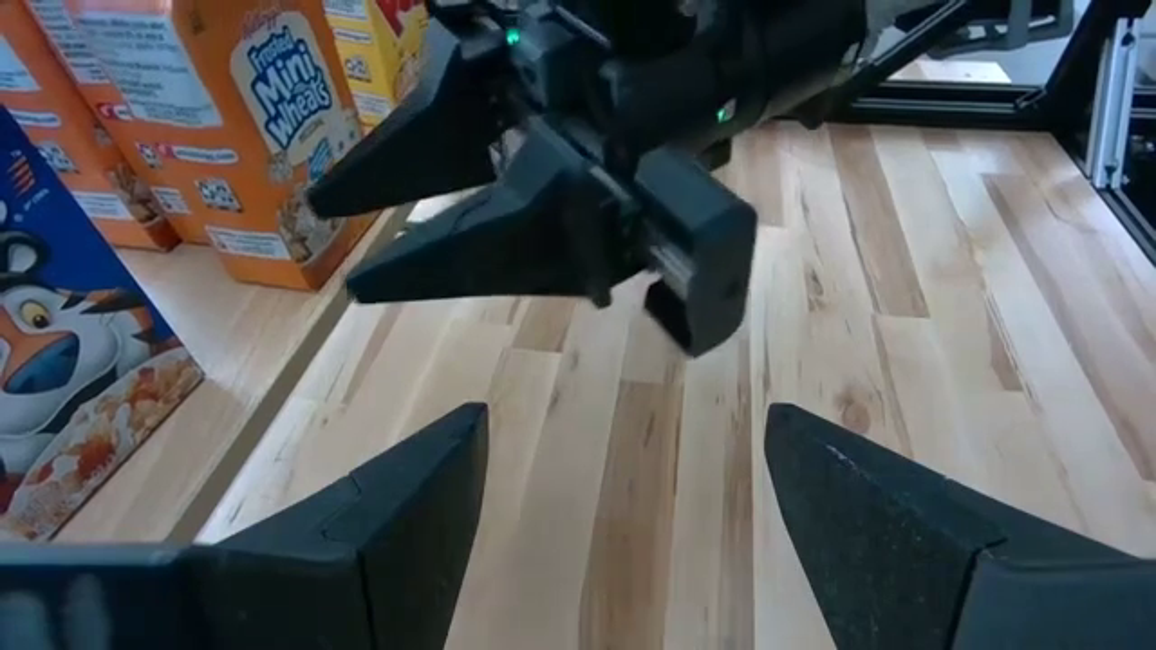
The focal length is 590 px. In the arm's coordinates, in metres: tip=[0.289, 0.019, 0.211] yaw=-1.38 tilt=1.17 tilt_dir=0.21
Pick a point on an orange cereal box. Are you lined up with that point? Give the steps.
Orange cereal box: pixel (65, 38)
Spot straight below the gripper: below the picture
Offset right in the picture ≈ -0.200 m
Offset up in the picture ≈ 0.165 m
Picture right, in the arm's axes = (cos(yaw), sin(yaw)) = (cos(-1.38), sin(-1.38)) = (0.190, -0.982)
Picture up, in the arm's axes = (-sin(yaw), cos(yaw)) = (0.982, 0.190)
Move = offset right * picture right + offset up * picture up = -0.200 * (0.190, -0.982) + 0.165 * (0.982, 0.190) = (0.124, 0.228) m
Target = tip + move = (0.289, 0.019) + (0.124, 0.228) = (0.413, 0.247) m
Distance to move = sqrt(0.124^2 + 0.228^2) = 0.260 m
Lined up (within 0.02 m)? 0.260 >= 0.02, so no
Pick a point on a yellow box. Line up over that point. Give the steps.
Yellow box: pixel (374, 56)
Spot straight below the gripper: below the picture
Offset right in the picture ≈ -0.127 m
Offset up in the picture ≈ 0.273 m
Picture right, in the arm's axes = (cos(yaw), sin(yaw)) = (cos(-1.38), sin(-1.38)) = (0.190, -0.982)
Picture up, in the arm's axes = (-sin(yaw), cos(yaw)) = (0.982, 0.190)
Move = offset right * picture right + offset up * picture up = -0.127 * (0.190, -0.982) + 0.273 * (0.982, 0.190) = (0.244, 0.177) m
Target = tip + move = (0.289, 0.019) + (0.244, 0.177) = (0.533, 0.196) m
Distance to move = sqrt(0.244^2 + 0.177^2) = 0.301 m
Lined up already (within 0.02 m)? 0.301 >= 0.02, so no
